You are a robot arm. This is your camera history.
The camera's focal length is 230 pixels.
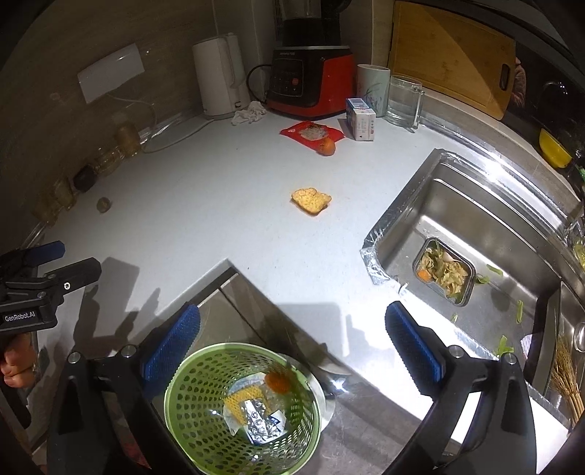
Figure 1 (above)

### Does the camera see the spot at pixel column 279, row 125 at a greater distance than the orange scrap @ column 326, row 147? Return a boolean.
true

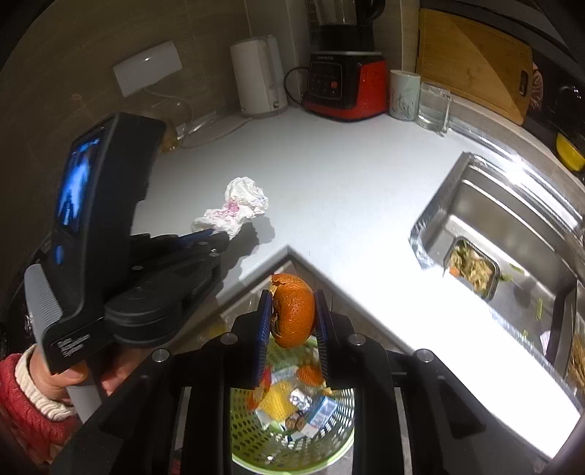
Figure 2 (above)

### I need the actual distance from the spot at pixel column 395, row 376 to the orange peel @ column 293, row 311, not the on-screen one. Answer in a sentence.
It's about 59 millimeters.

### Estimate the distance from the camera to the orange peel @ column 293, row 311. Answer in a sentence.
It's 107 millimeters away.

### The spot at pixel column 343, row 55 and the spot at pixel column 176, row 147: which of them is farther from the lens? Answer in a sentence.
The farther one is the spot at pixel column 176, row 147.

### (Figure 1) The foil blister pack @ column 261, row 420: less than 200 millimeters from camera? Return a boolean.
false

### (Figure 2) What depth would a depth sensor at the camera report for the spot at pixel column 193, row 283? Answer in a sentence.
Its depth is about 109 millimeters.

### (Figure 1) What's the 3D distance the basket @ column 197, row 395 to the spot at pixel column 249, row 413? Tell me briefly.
Straight line: 141 millimeters.

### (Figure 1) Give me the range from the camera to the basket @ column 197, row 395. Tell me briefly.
Estimated at 358 millimeters.

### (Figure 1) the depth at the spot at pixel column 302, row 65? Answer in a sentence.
Its depth is about 395 millimeters.

